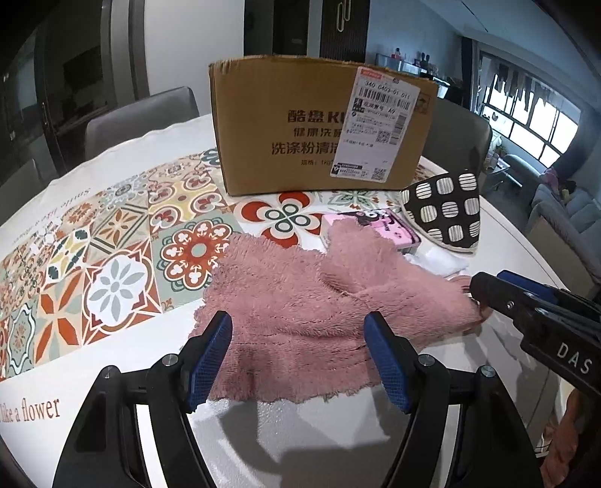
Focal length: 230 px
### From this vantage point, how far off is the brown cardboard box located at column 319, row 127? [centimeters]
19.6 cm

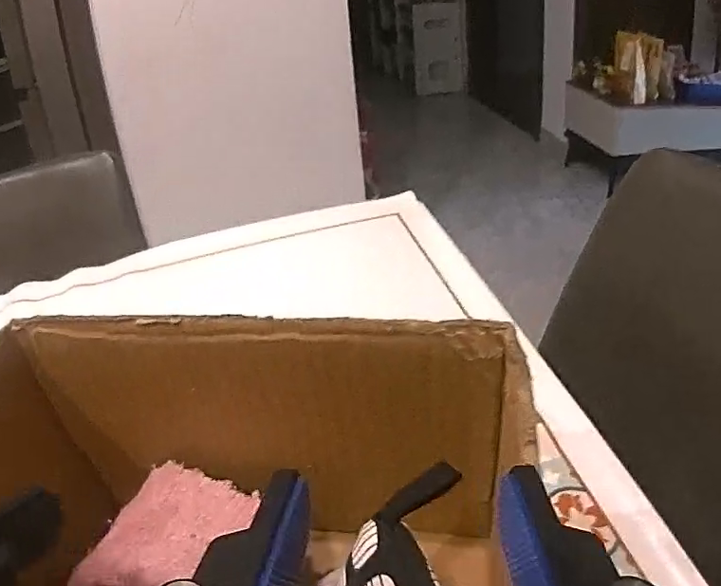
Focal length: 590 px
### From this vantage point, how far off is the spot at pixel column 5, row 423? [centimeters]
23.3 cm

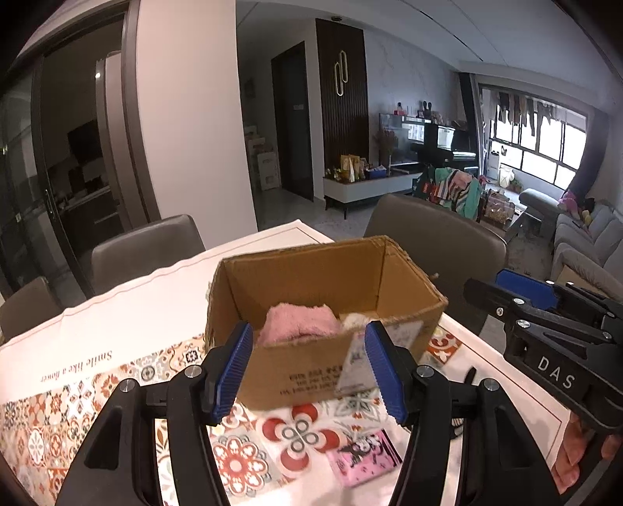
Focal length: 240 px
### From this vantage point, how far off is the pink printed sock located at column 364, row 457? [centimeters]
18.6 cm

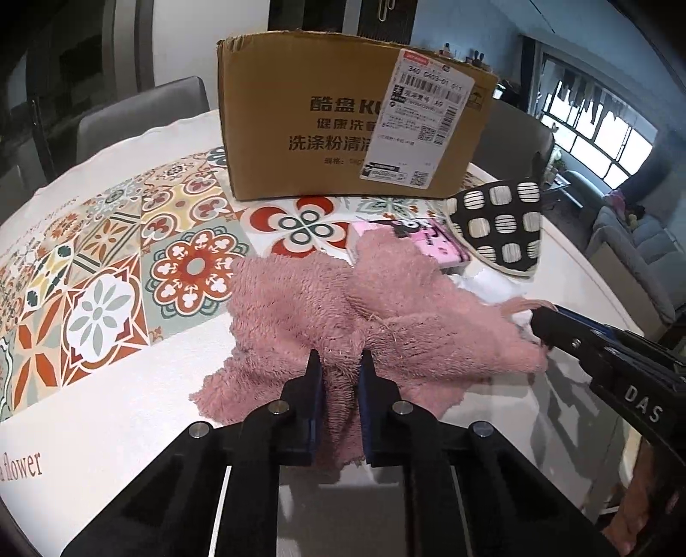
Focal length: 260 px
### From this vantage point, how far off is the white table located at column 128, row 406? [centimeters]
10.1 cm

